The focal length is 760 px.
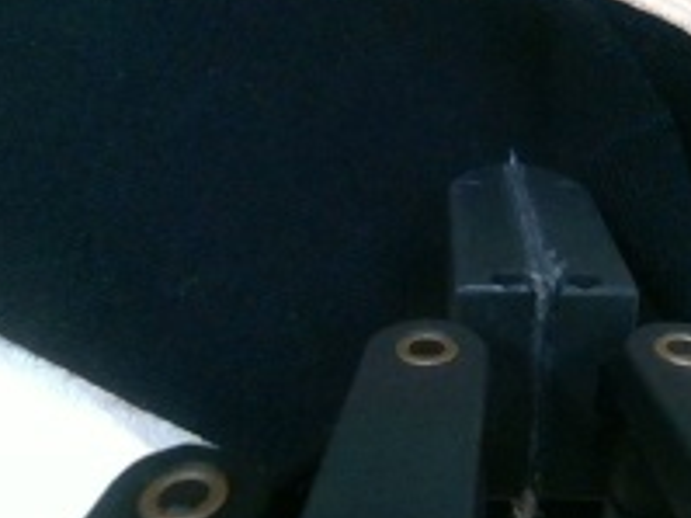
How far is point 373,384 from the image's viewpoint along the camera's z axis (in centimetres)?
6.9

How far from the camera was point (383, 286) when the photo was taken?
9.4 cm

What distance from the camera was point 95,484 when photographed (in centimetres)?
11.4

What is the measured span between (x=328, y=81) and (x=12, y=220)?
4.4 cm

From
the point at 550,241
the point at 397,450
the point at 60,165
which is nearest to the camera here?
the point at 397,450

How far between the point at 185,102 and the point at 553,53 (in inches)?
1.98

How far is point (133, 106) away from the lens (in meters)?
0.106

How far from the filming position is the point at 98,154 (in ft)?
0.336

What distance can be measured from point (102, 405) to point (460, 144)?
0.056 meters

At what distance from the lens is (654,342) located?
2.83 inches

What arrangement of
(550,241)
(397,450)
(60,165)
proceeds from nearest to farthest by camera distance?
1. (397,450)
2. (550,241)
3. (60,165)

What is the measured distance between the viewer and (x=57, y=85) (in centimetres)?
10.9

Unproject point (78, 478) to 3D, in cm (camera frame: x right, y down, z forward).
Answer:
(-3.7, 3.1, 11.4)

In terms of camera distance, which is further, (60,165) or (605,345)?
(60,165)

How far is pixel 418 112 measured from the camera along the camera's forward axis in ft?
0.331

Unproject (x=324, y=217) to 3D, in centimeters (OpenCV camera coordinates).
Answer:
(-0.2, -0.5, 9.7)

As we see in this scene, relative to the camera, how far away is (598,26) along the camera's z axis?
3.66 inches

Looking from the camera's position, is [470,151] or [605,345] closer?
[605,345]

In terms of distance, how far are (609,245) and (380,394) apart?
1.24 inches

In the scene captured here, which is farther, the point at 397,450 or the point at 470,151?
the point at 470,151

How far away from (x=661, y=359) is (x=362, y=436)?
29mm

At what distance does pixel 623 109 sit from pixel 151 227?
62 mm

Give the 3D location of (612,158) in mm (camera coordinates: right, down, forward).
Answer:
(34, -13, 92)
